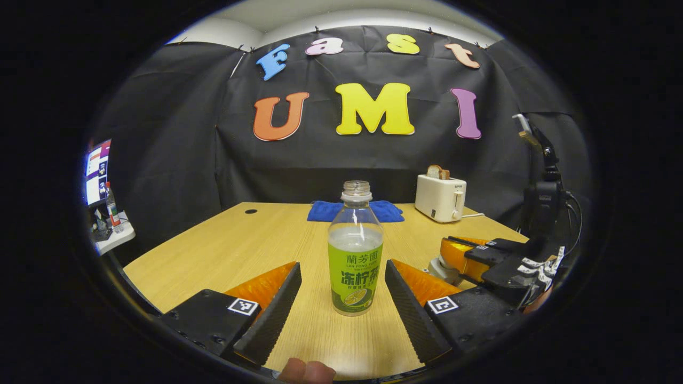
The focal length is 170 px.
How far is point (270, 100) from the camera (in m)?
0.66
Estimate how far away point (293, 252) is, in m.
0.34
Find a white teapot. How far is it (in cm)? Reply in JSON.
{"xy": [438, 268], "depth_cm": 19.6}
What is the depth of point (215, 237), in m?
0.36
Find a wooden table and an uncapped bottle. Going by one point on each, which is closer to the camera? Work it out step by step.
Wooden table: at (240, 245), depth ≈ 34.4 cm
Uncapped bottle: at (354, 250), depth ≈ 14.5 cm
Compare the depths: 14.5 < 34.4
Answer: uncapped bottle
